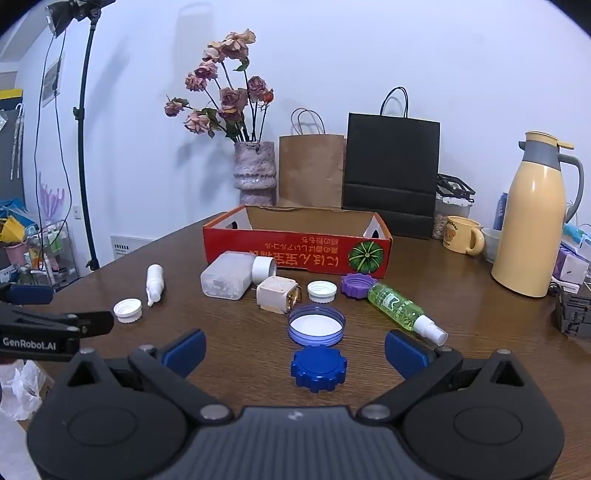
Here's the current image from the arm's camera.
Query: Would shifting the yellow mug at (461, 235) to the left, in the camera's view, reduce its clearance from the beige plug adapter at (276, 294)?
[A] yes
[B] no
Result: A
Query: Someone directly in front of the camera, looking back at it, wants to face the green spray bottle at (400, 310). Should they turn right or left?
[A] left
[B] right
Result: A
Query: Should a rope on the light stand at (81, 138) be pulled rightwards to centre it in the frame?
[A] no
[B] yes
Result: B
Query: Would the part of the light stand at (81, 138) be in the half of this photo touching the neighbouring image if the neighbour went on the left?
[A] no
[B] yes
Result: B
